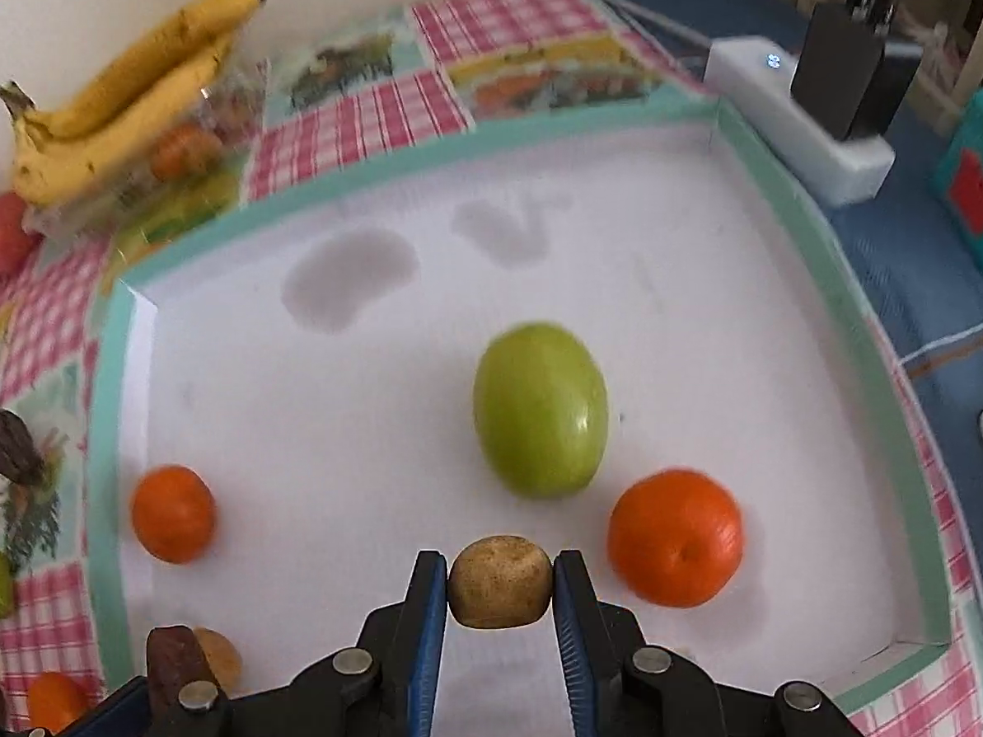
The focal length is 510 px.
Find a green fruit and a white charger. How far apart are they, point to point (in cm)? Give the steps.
Green fruit: at (539, 388), depth: about 13.1 cm
White charger: at (750, 72), depth: about 18.6 cm
Gap across the image: about 21.3 cm
Depth gap = 18.6 - 13.1 = 5.5 cm
Straight-line distance = sqrt(gap across the image^2 + depth gap^2) = sqrt(21.3^2 + 5.5^2) = 22.0 cm
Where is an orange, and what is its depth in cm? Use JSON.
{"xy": [676, 526], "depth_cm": 12.0}
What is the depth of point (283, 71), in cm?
28.6
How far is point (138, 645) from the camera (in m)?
0.152
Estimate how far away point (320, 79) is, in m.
0.271
